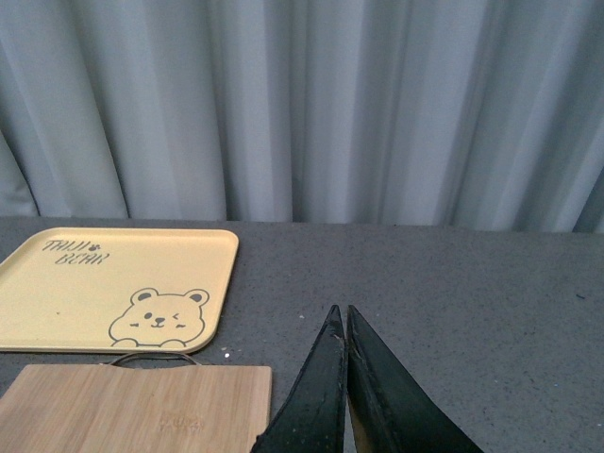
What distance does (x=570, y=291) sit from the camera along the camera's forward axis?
48.3 centimetres

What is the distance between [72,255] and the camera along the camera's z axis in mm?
536

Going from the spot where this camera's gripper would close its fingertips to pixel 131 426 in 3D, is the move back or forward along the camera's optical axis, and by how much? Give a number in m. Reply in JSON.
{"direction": "forward", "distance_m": 0.209}

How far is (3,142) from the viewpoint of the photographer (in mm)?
563

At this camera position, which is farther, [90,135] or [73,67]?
[90,135]

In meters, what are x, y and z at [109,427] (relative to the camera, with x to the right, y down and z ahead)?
(-0.159, 0.163, 0.308)

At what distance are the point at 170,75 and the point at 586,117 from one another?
1.909 ft

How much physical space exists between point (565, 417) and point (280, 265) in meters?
0.349

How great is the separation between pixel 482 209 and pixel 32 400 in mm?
643

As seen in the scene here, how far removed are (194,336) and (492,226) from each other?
49.8 cm

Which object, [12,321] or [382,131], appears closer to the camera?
[12,321]

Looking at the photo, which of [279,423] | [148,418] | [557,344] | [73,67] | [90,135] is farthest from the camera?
[90,135]

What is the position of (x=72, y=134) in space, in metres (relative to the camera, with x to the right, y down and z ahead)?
(-0.330, -0.139, 0.534)

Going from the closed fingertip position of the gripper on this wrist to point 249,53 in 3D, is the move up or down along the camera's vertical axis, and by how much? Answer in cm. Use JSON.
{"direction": "up", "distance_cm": 25.3}

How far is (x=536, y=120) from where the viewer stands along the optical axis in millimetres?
523

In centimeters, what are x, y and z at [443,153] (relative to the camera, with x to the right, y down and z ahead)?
(20.8, -11.5, 55.5)

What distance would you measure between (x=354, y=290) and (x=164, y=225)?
32.9cm

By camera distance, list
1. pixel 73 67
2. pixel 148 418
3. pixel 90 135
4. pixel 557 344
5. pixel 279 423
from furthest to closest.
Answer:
1. pixel 90 135
2. pixel 73 67
3. pixel 557 344
4. pixel 148 418
5. pixel 279 423

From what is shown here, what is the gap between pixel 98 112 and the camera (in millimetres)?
544

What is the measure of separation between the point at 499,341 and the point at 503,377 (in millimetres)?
50

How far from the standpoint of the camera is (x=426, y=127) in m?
0.547

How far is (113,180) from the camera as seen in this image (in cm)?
59.5

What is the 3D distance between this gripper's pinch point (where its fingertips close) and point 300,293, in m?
0.379

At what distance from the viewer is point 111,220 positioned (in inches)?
24.41

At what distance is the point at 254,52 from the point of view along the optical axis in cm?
48.3

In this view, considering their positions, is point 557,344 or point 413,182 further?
point 413,182

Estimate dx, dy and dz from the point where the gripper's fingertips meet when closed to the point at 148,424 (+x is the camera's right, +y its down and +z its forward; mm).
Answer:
(-136, 138, 210)
